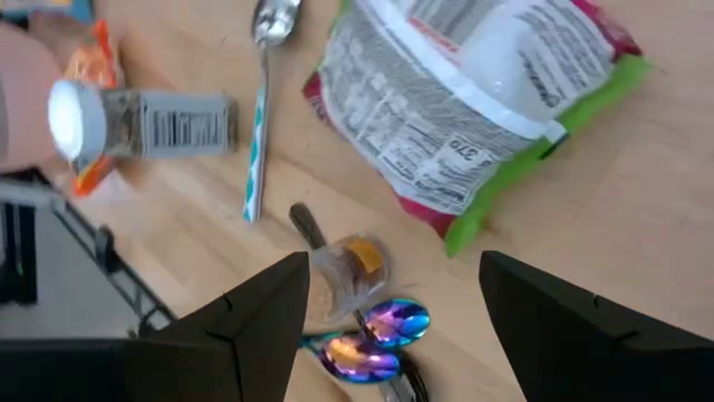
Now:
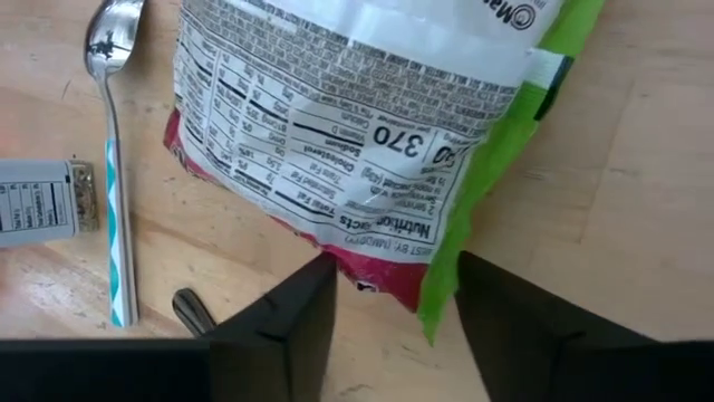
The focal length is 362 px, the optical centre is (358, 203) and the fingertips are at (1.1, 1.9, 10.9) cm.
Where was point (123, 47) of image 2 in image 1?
[282, 24]
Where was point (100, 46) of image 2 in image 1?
[265, 19]
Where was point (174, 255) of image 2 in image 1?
[295, 179]
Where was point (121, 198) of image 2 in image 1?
[263, 133]
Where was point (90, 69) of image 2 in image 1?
[253, 35]
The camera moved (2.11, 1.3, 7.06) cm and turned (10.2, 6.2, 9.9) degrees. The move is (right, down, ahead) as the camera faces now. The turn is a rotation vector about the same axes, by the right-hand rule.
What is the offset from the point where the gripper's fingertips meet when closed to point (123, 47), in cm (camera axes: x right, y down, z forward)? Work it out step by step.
Match in image 1: (282, 24)
Lens distortion: small
Without the rotation = (282, 24) rotated by (-10.2, -6.2, -9.9) degrees = (223, 112)
Disparity in x = 223 - 123 = 100 px
Pixels from centre = 223 - 358 = -135 px
Depth = (focal length * move right - pixels from centre * move ahead) / disparity = (362 * 2.11 - (-135) * 7.06) / 100 = (763.82 - (-953.1)) / 100 = 1716.92 / 100 = 17.2 cm
Right of the camera ≈ -11.4 cm
Down from the camera ≈ -7.5 cm
From the fingertips = (right, down, depth) - fingertips = (-11.4, -7.5, 17.2) - (1.1, 1.9, 10.9) = (-12.5, -9.4, 6.3) cm
Would the fingertips close on that exact spot? no
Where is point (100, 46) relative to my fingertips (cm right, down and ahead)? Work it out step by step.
Match in image 1: (265, 19)
Lens distortion: small
Without the rotation = (265, 19) rotated by (-10.2, -6.2, -9.9) degrees = (205, 110)
Disparity in x = 205 - 100 = 105 px
Pixels from centre = 205 - 358 = -153 px
Depth = (focal length * move right - pixels from centre * move ahead) / disparity = (362 * 2.11 - (-153) * 7.06) / 105 = (763.82 - (-1080.18)) / 105 = 1844 / 105 = 17.6 cm
Right of the camera ≈ -12.8 cm
Down from the camera ≈ -7.7 cm
From the fingertips = (right, down, depth) - fingertips = (-12.8, -7.7, 17.6) - (1.1, 1.9, 10.9) = (-13.9, -9.6, 6.7) cm
Would the fingertips close on that exact spot? no
